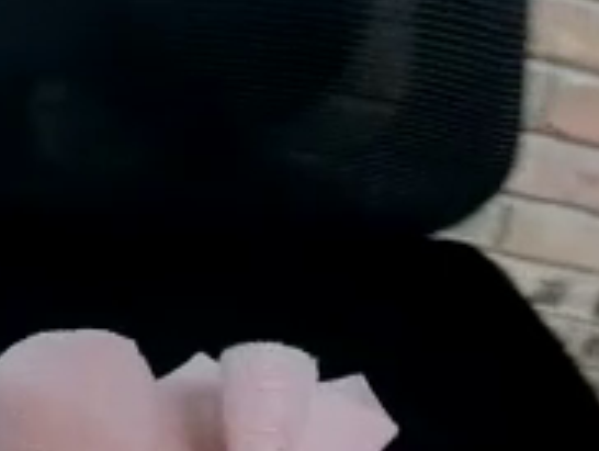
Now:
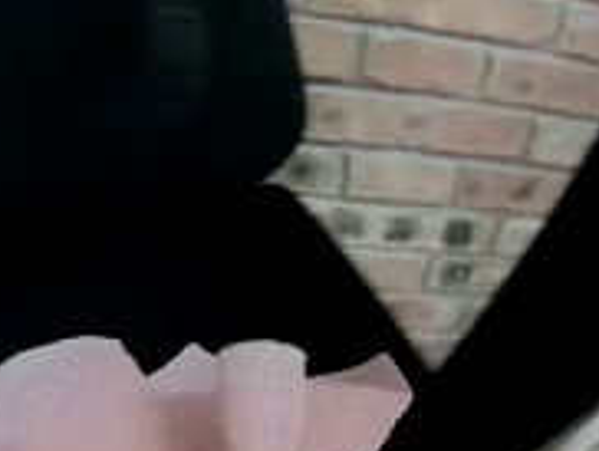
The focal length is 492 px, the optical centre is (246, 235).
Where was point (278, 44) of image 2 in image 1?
[499, 84]
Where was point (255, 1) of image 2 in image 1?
[480, 32]
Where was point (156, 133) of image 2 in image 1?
[338, 168]
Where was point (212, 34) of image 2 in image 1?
[426, 66]
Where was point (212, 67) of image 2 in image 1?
[418, 103]
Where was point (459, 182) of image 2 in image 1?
out of view
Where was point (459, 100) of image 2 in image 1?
out of view
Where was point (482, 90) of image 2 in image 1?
out of view
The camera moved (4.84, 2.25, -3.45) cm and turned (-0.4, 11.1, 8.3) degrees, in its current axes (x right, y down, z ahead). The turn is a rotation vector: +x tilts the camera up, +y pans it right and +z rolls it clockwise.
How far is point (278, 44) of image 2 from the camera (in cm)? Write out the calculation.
In image 1: (499, 84)
Lens distortion: too large to triangulate
Depth by eye: about 27.2 cm
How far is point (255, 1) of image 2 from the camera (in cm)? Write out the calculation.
In image 1: (480, 32)
Lens distortion: too large to triangulate
Depth by eye: about 25.2 cm
